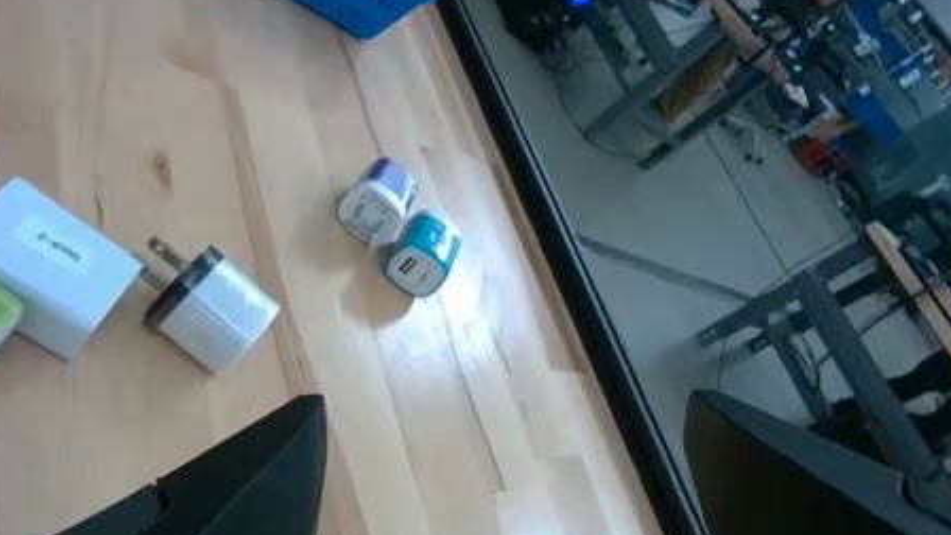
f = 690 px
Sliding the camera sideways to get the white plug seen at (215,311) out of the shot quickest, which way should it move, right or left?
Answer: right
The white plug would end up on which side, left or right, if the picture were turned through 180°?
Answer: right
Is the white charger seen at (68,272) less or more of a hazard to an arm working on the right side of the view than to one on the left?
Answer: less
Does a leftward nudge carry the white charger away from the centre or toward the centre of the image?
Answer: away from the centre
